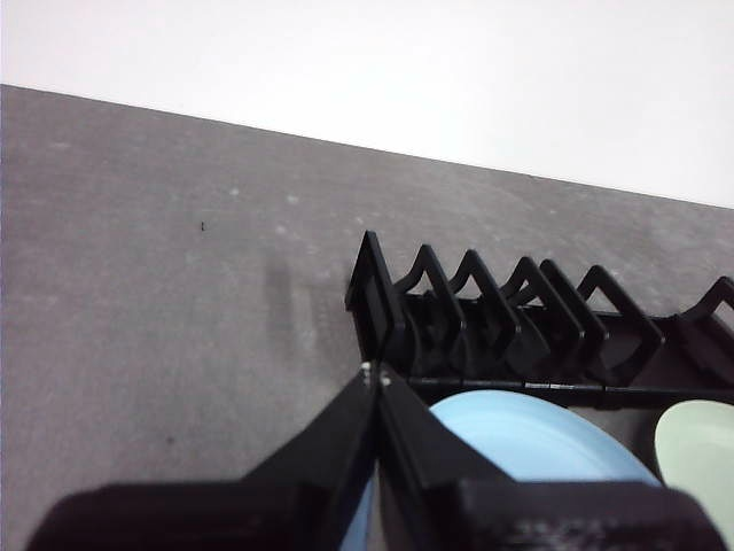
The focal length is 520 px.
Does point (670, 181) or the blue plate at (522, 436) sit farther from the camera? point (670, 181)
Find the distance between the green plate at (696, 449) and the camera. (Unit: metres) about 0.433 metres
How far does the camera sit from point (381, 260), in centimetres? about 40.4 centimetres
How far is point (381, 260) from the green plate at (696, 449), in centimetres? about 30.6 centimetres
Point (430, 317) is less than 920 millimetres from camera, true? yes
